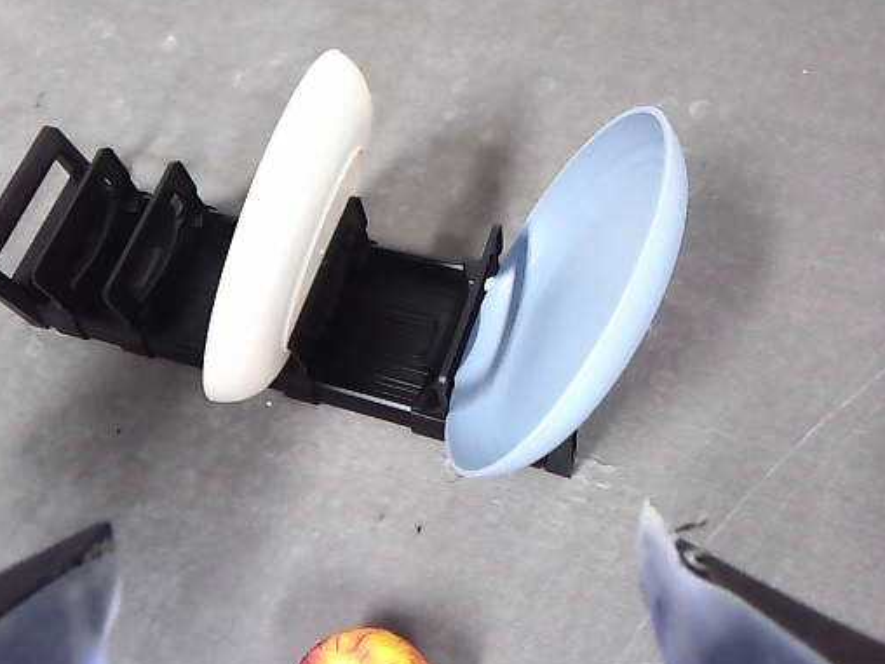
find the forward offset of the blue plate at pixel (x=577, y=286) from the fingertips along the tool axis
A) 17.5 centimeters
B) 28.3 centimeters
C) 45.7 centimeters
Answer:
B
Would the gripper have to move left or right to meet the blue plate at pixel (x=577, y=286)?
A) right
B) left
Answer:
A
